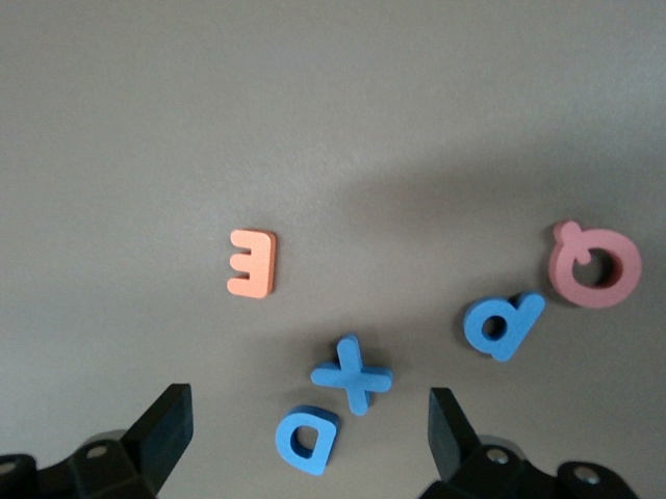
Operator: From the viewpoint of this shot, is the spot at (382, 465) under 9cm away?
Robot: no
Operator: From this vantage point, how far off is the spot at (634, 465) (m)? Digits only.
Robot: 0.179
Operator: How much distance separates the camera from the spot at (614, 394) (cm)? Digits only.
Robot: 17.7
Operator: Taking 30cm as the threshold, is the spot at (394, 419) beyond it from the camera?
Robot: no
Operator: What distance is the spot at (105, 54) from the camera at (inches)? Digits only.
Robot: 7.8
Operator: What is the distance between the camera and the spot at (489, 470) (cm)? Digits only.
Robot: 9.9
